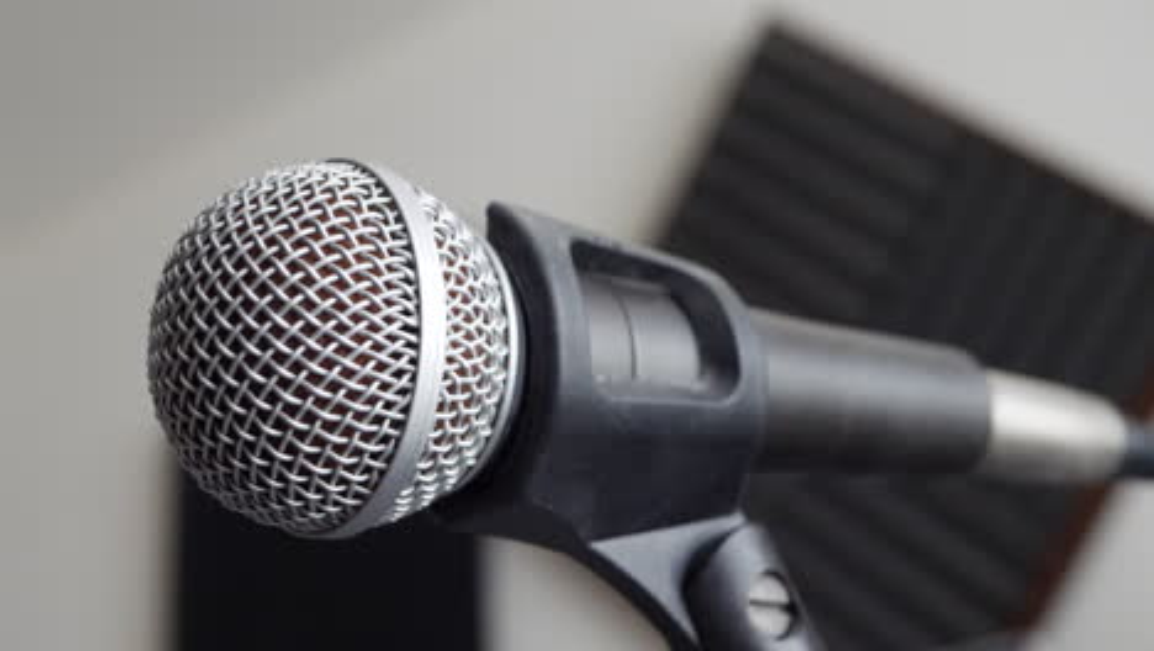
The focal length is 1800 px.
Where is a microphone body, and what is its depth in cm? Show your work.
Pixel: (541, 376)
Endpoints: (156, 324), (1147, 442)
Size in pixels = √((1147 − 156)² + (442 − 324)²) = 998 px
Real size ≈ 14.7 cm
Distance from the camera = focal length × real size ÷ size in pixels = 1800 × 14.7 ÷ 998 = 26.5 cm
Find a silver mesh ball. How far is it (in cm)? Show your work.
Pixel: (326, 346)
Endpoints: (247, 183), (400, 514)
Size in pixels = √((400 − 247)² + (514 − 183)²) = 365 px
Real size ≈ 5.0 cm
Distance from the camera = focal length × real size ÷ size in pixels = 1800 × 5.0 ÷ 365 = 24.7 cm
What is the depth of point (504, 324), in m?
0.265
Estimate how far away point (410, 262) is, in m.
0.250
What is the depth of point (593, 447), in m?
0.273
